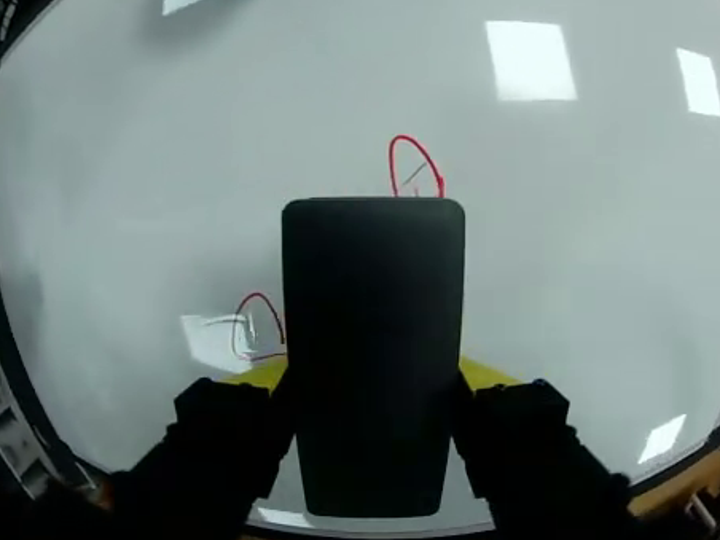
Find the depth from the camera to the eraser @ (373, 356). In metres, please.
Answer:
0.090 metres or so.
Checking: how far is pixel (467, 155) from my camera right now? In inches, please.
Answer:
I'd estimate 6.2 inches.
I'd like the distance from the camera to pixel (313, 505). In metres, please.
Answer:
0.099 metres or so.
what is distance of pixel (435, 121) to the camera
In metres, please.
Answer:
Somewhere near 0.155 metres.
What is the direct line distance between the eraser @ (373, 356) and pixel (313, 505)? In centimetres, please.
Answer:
Close to 6.7 centimetres.
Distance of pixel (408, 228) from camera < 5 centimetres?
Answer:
No
